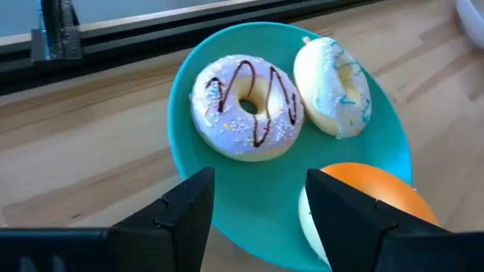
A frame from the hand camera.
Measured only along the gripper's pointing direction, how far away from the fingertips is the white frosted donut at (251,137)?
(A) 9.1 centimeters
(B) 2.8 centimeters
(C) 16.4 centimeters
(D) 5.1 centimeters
(D) 5.1 centimeters
